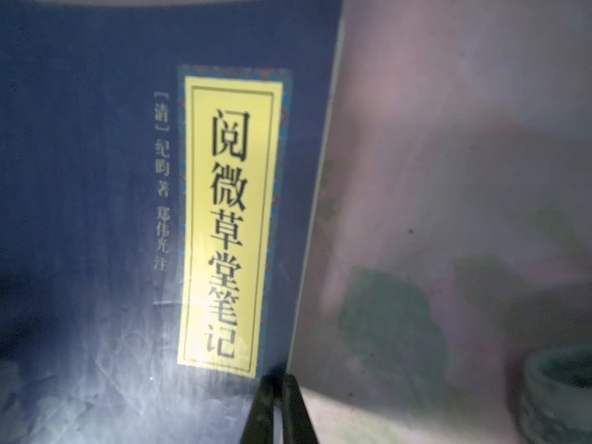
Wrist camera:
> Splitting the photo down the middle, which half would be safe to throw away if the book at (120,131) is needed, right or left?
right
> If the hand sits mid-frame, which side of it, right or left, has less room to spare because of the book?
left
